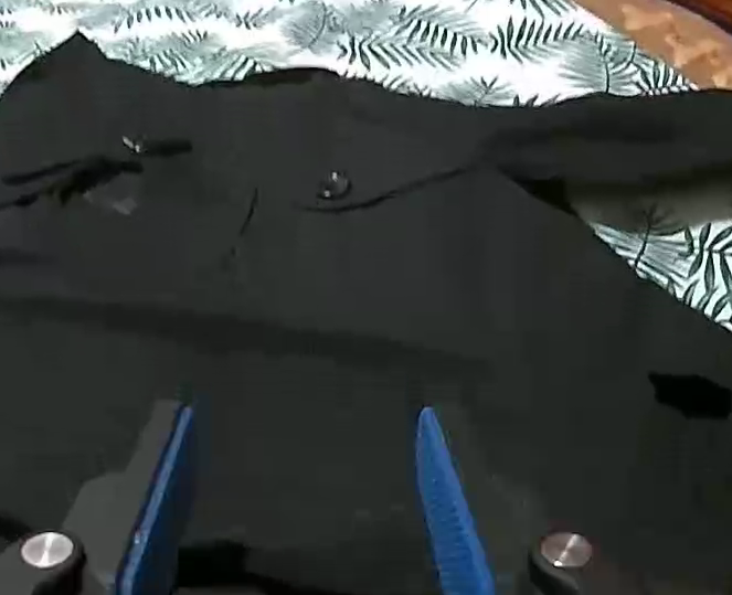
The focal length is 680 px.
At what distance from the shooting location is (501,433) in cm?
26.9

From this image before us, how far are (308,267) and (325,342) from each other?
61 mm

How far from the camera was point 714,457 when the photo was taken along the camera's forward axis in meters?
0.24

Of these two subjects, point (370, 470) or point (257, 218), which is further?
point (257, 218)

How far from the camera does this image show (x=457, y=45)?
2.046 feet

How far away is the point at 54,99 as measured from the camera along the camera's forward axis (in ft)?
1.52

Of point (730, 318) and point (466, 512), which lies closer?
point (466, 512)

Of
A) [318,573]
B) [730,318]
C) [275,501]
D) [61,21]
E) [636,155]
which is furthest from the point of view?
[61,21]

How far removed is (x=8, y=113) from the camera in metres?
0.44

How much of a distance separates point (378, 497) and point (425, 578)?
0.04 meters

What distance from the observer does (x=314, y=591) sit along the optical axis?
0.21 meters

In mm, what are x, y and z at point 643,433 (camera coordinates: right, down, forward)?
(112, 56, 254)

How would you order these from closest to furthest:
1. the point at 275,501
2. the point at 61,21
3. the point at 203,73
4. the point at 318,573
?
the point at 318,573
the point at 275,501
the point at 203,73
the point at 61,21

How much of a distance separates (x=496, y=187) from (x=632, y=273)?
0.10 m

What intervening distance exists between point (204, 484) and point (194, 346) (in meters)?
0.08

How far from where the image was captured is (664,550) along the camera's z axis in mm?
211

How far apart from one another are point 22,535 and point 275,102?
14.12 inches

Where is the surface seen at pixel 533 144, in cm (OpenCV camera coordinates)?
(11.0, -9.8, 42.3)

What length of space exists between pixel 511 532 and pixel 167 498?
49mm

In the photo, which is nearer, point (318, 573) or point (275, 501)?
point (318, 573)

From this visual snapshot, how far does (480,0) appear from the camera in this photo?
665 mm

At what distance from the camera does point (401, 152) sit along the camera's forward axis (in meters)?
0.44

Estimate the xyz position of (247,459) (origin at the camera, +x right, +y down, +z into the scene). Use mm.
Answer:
(-46, 64, 259)
